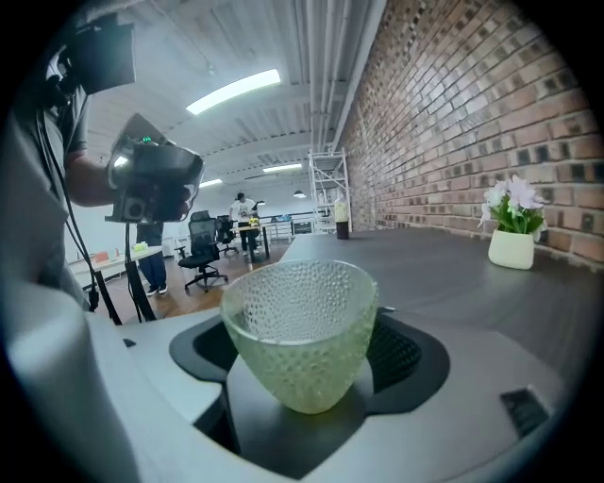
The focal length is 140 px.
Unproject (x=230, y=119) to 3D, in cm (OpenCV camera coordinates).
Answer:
(-134.5, -222.4, 204.3)

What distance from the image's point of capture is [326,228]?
2591mm

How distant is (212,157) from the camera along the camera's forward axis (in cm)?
343.7

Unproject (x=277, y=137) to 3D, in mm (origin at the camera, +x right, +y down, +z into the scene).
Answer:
(-629, -2594, 3205)

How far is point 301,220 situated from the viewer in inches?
191.94

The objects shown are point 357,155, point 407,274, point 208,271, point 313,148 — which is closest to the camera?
point 407,274

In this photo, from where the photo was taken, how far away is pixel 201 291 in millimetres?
1700

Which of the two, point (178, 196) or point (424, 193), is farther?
point (424, 193)

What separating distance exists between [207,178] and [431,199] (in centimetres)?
599.7

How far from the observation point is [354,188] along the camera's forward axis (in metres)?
2.082

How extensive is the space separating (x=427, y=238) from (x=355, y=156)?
1.768 m

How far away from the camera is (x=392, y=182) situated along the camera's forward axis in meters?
1.037

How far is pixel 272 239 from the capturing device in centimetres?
507.4

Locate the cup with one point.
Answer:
[303, 321]

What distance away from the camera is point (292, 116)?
2.444 m

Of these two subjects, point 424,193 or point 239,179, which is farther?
point 239,179

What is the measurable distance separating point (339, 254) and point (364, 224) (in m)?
1.598

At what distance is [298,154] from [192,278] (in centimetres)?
435.3
